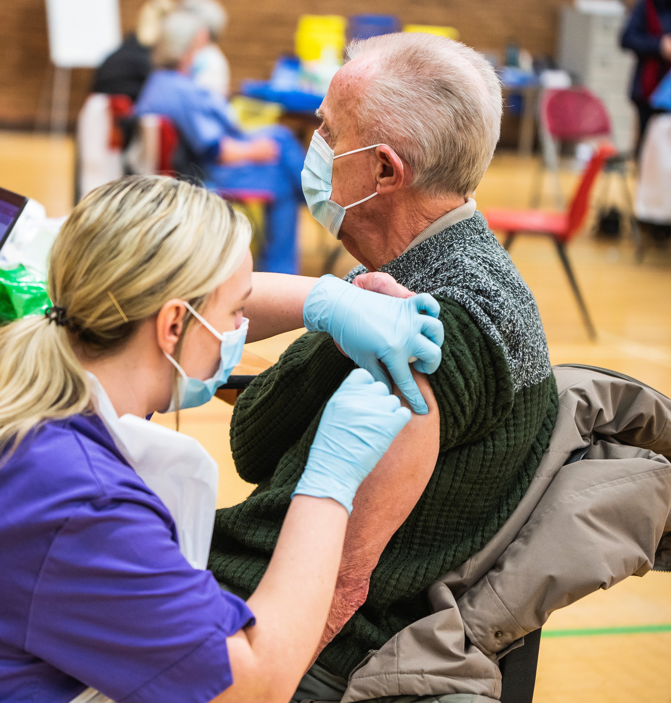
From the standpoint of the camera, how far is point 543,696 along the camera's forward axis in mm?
3400

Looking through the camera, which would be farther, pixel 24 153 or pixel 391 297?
pixel 24 153

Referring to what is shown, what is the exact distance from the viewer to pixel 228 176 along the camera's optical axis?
8.84m

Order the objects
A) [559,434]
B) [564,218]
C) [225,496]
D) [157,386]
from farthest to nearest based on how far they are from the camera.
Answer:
[564,218] > [225,496] > [559,434] > [157,386]

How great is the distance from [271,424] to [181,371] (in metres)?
0.57

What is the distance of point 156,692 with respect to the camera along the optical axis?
156 centimetres

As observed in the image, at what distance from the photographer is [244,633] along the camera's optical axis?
1647mm

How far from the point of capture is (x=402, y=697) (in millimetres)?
2037

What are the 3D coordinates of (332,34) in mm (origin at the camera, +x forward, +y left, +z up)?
(12656, 24, 2519)

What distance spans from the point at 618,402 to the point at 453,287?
0.49 metres

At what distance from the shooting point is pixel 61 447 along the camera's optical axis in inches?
63.3

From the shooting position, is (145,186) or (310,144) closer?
(145,186)

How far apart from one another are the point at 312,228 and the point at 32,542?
11.7 m

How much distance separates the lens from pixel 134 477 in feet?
5.52

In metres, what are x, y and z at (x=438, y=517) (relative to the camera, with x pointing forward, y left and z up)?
(2.17, -0.14, -0.23)

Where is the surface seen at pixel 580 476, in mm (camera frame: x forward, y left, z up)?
(2209, -340, -173)

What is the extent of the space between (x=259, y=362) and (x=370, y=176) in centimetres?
94

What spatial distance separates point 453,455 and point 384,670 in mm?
297

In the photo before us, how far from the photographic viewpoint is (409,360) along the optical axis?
6.53 feet

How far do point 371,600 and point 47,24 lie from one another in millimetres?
17184

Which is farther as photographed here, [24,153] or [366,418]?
[24,153]

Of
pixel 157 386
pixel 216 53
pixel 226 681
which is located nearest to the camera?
pixel 226 681

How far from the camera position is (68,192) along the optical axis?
41.1 feet
